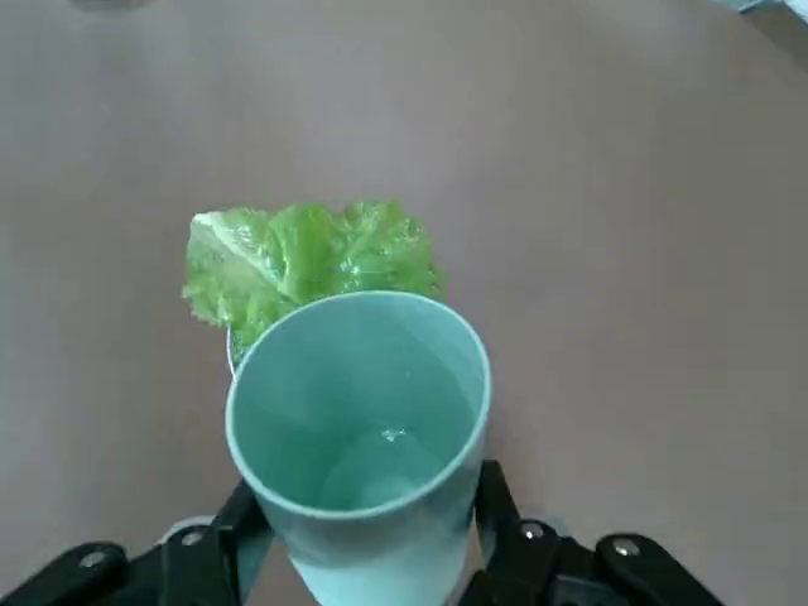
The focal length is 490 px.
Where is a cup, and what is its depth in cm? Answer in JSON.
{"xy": [360, 398], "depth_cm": 16.9}
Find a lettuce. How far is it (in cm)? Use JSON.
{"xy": [259, 264], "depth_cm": 28.3}
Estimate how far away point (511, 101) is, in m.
0.37
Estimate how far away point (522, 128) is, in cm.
35.5
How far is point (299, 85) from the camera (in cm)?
41.7
